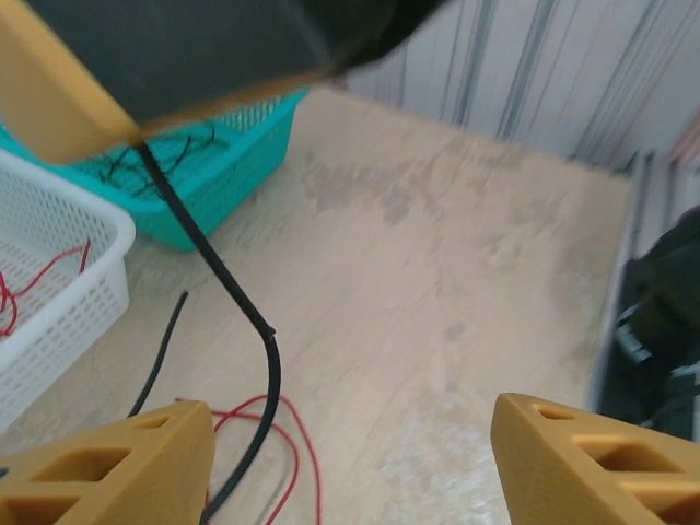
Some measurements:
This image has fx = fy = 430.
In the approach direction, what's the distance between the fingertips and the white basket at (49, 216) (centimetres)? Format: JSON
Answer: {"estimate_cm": 32.5}
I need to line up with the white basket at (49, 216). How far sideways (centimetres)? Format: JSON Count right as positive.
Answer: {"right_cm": -29.8}
